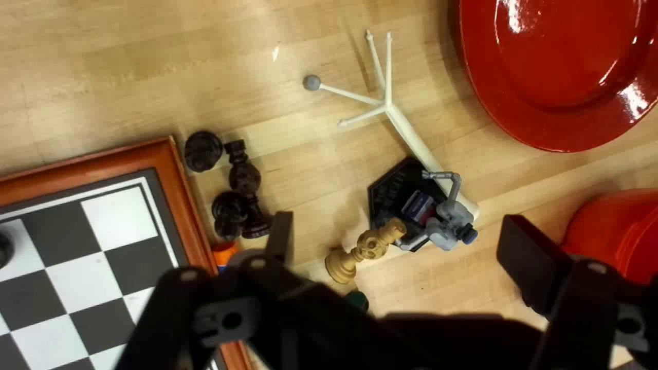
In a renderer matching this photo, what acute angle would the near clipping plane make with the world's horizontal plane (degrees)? 19
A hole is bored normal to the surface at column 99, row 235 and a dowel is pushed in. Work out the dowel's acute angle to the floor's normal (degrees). 4
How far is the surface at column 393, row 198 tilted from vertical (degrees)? 85
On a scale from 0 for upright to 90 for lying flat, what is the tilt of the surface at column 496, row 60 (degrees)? 67
